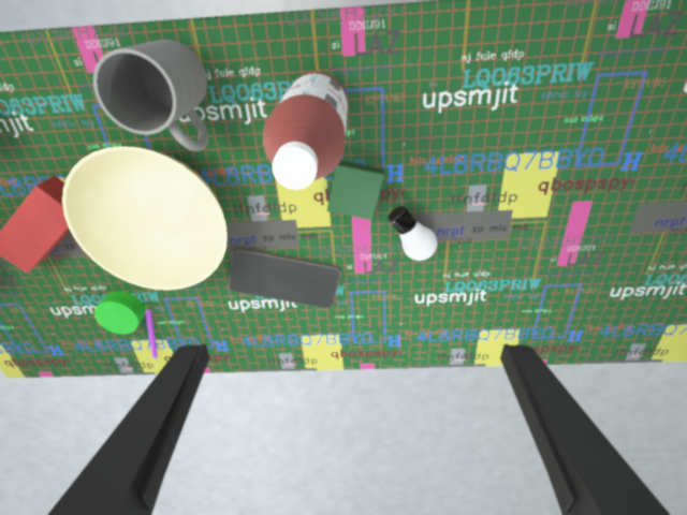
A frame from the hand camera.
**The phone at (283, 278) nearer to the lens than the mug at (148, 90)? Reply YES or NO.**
NO

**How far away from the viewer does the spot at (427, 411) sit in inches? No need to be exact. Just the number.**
80

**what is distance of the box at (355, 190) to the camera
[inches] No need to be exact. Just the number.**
19

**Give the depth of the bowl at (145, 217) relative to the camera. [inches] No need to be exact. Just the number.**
21

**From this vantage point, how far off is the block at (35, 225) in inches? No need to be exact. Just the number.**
20

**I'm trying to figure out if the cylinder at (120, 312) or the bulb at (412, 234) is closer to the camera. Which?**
bulb

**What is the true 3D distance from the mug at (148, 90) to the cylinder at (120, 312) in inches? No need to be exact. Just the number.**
12

